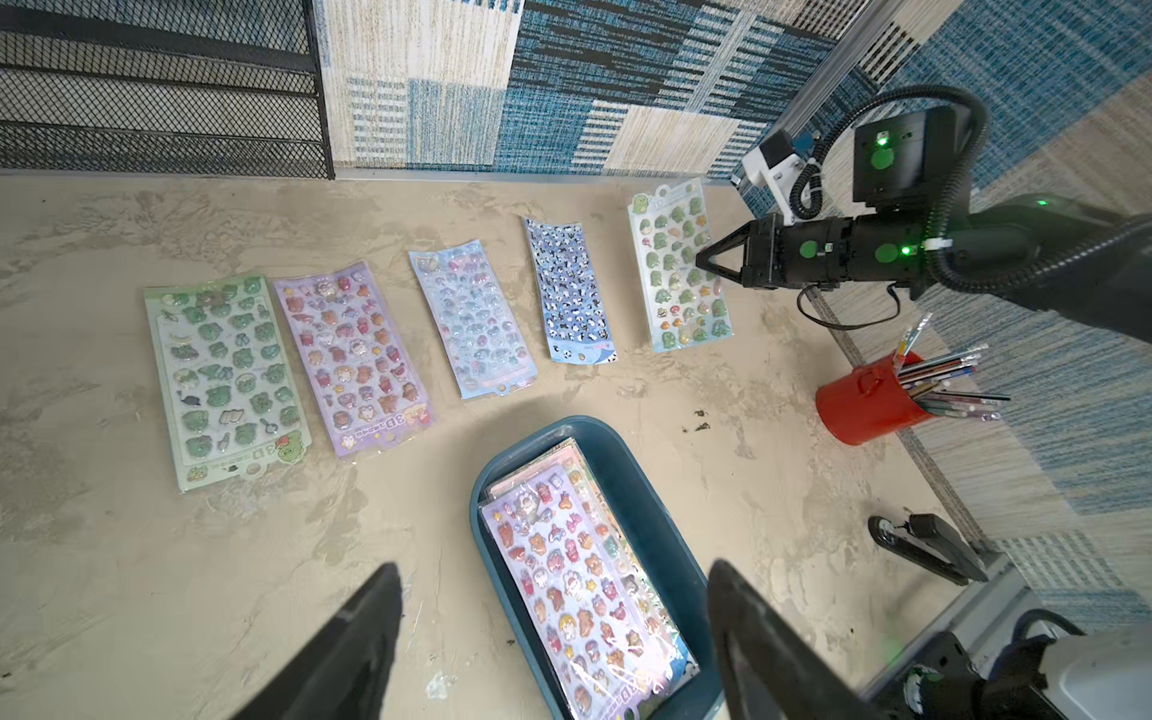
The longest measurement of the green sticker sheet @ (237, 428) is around 19.0 centimeters.
